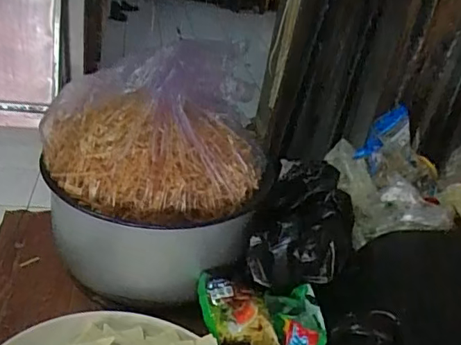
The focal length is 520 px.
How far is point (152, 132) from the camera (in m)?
0.463
